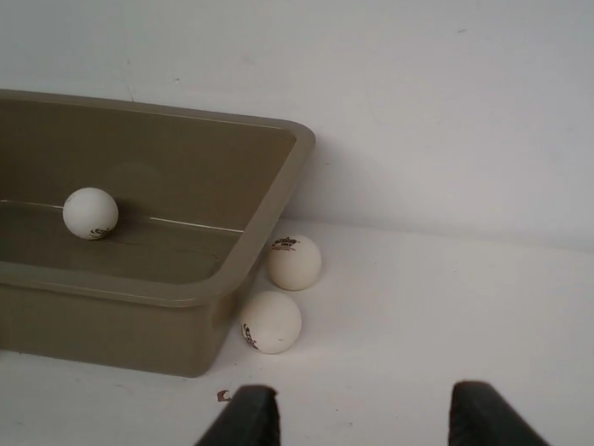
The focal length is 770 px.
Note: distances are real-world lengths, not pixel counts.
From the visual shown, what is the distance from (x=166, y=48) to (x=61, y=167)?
0.448 ft

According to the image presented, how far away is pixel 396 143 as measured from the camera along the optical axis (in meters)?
0.61

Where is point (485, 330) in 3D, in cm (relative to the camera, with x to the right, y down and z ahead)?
(13.0, 7.4, 52.8)

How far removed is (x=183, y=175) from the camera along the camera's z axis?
2.078ft

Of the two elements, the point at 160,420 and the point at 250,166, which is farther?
the point at 250,166

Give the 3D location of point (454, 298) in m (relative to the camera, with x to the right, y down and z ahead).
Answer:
(0.115, 0.055, 0.558)

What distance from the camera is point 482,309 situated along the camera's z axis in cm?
54.7

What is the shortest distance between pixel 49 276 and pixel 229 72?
239 millimetres

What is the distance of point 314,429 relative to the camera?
45.6 centimetres

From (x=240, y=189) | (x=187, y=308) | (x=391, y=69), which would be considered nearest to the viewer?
(x=187, y=308)

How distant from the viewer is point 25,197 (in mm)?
678

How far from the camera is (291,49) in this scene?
0.59m

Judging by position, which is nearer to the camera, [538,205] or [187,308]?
[187,308]

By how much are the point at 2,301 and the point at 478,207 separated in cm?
36.2

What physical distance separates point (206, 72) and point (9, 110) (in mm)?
161

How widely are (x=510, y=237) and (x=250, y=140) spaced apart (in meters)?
0.23

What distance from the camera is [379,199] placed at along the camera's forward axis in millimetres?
643

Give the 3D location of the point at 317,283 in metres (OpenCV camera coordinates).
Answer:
(0.015, 0.046, 0.581)

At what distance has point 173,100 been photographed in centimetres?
63.5

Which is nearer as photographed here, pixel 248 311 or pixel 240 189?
pixel 248 311

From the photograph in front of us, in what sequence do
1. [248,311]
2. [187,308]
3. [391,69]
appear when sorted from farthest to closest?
[391,69] → [248,311] → [187,308]

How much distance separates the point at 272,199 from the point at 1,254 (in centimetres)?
25.2

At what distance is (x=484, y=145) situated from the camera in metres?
0.59
